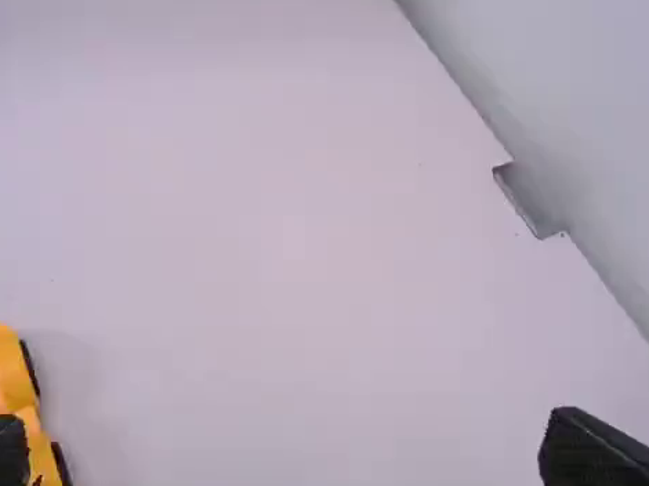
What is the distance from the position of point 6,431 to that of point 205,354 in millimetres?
194

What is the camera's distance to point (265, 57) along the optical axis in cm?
40.2

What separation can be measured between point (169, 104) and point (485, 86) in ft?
0.889

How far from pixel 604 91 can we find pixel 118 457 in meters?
0.386

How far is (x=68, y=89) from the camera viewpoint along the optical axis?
0.327 m

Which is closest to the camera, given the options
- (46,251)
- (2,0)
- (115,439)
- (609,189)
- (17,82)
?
(115,439)

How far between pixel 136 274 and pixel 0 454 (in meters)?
0.208

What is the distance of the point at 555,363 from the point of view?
0.355 meters

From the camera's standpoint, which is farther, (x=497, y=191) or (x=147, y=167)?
(x=497, y=191)

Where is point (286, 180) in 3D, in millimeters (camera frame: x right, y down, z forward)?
(-25, -41, 352)

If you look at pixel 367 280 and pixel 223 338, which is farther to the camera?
pixel 367 280

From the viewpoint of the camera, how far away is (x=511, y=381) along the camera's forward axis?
336mm

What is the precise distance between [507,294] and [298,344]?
155mm

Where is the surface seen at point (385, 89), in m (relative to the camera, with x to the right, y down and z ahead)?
(0.048, -0.121, 0.431)

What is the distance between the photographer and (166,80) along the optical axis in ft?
1.174

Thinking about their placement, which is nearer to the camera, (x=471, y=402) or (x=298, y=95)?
(x=471, y=402)

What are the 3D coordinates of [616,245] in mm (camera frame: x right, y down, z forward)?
(215, 2, 414)

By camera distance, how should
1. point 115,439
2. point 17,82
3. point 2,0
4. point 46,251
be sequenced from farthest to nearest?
point 2,0 → point 17,82 → point 46,251 → point 115,439

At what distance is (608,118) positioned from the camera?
1.294ft

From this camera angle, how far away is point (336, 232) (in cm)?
34.5

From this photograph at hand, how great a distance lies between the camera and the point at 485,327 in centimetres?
34.9

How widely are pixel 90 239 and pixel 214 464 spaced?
13.4 cm

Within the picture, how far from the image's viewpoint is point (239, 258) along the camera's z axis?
12.25 inches
